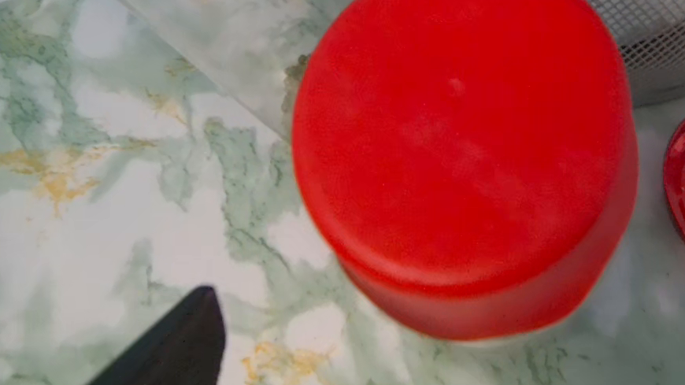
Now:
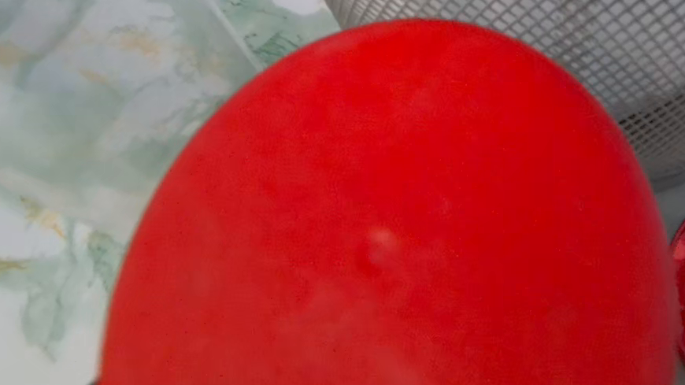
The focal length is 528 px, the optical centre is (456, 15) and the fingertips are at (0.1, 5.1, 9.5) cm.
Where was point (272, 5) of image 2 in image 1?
out of view
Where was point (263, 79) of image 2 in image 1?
out of view
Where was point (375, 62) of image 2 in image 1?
out of view
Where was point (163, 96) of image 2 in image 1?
[254, 17]
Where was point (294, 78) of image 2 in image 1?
out of view
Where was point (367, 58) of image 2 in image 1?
out of view
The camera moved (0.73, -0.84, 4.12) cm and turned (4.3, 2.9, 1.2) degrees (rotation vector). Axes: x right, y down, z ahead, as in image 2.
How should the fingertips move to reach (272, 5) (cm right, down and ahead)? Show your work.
In image 1: out of view, so can't triangulate
Depth: about 25.6 cm
Right of the camera = (x - centre x) * depth / focal length = (272 - 456) * 25.6 / 528 = -8.9 cm
Down from the camera = (y - centre y) * depth / focal length = (5 - 15) * 25.6 / 528 = -0.5 cm
From the fingertips = (right, down, depth) - fingertips = (-8.9, -0.5, 25.6) - (0.1, 5.1, 9.5) = (-9.0, -5.6, 16.1) cm
Between the fingers? no
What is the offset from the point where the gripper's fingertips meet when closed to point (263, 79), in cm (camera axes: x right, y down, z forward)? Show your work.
In image 1: out of view, so can't triangulate
Depth: about 7.6 cm
Right of the camera = (x - centre x) * depth / focal length = (263 - 456) * 7.6 / 528 = -2.8 cm
Down from the camera = (y - centre y) * depth / focal length = (79 - 15) * 7.6 / 528 = 0.9 cm
From the fingertips = (right, down, depth) - fingertips = (-2.8, 0.9, 7.6) - (0.1, 5.1, 9.5) = (-2.9, -4.2, -1.9) cm
Between the fingers? no
